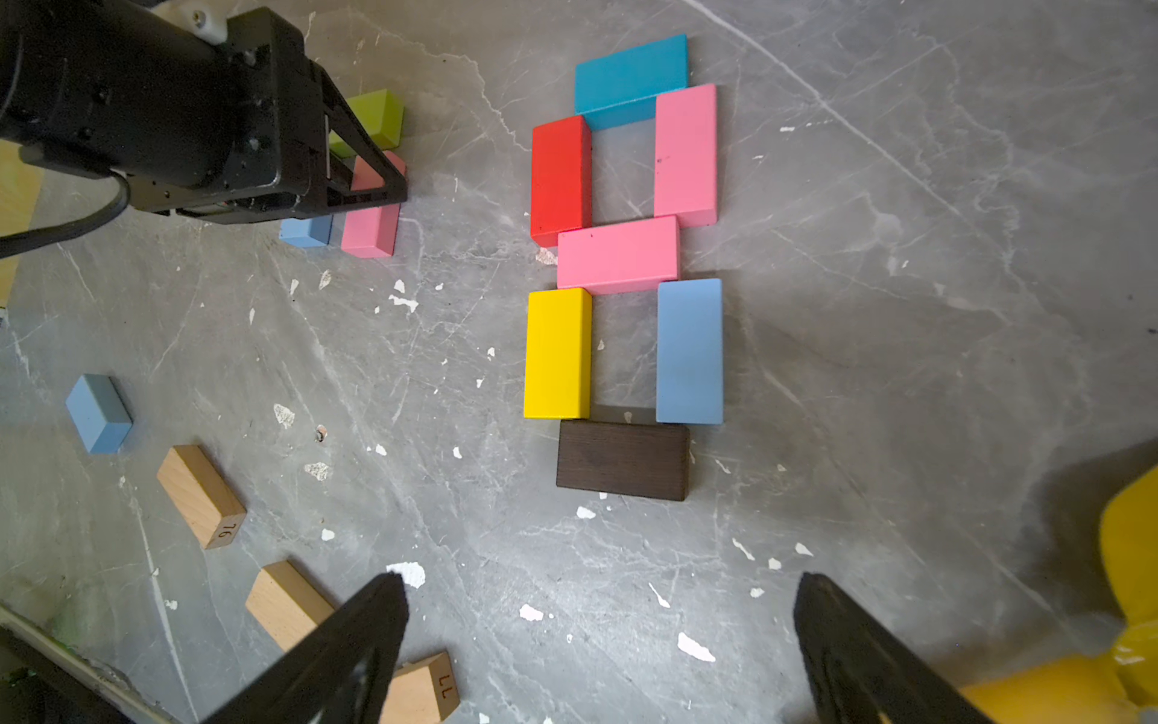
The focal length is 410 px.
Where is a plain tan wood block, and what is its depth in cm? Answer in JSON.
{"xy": [211, 508], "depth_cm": 25.9}
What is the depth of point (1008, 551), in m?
0.15
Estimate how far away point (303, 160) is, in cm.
16.7
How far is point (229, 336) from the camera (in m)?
0.30
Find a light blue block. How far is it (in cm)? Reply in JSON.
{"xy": [689, 355], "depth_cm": 17.9}
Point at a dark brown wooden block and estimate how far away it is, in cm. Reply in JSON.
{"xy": [617, 458], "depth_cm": 18.3}
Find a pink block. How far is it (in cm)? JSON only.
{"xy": [685, 109], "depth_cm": 19.6}
